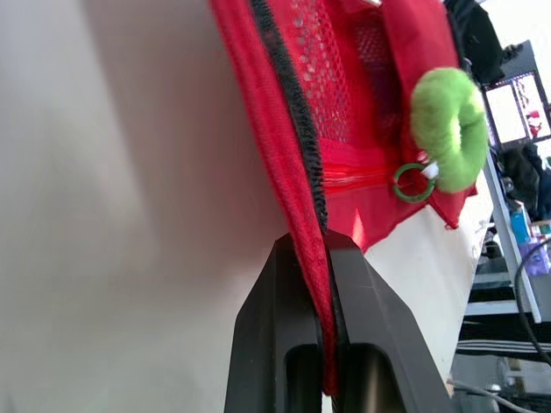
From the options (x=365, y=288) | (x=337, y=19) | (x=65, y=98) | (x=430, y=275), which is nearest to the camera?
(x=365, y=288)

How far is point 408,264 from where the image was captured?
0.794 ft

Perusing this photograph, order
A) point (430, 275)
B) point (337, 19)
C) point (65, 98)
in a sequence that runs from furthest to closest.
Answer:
1. point (430, 275)
2. point (337, 19)
3. point (65, 98)

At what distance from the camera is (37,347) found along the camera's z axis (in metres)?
0.071

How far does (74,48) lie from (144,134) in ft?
0.093

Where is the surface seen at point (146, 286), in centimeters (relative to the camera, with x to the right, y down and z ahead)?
(-3.4, 2.1, 9.1)

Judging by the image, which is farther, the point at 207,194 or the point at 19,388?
the point at 207,194

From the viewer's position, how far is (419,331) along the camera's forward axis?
6.1 cm

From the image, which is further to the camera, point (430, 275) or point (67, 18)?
point (430, 275)

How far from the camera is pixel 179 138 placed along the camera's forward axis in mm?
109

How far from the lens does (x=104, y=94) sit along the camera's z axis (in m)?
0.096

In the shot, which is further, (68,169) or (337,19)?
(337,19)

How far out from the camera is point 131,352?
8.4 cm

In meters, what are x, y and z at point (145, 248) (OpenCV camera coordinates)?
(-0.035, 0.011, 0.093)

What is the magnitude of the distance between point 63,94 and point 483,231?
52.5 cm

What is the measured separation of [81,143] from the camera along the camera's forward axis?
0.286ft

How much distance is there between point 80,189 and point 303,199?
0.181 feet

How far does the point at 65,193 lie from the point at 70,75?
0.033m

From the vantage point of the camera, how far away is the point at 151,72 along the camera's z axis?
10.7cm

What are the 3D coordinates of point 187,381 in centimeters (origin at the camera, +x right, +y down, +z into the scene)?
(-2.4, 4.8, 9.4)

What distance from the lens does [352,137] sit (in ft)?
0.581

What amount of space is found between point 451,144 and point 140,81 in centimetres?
15.8

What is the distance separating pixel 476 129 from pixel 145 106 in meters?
0.187
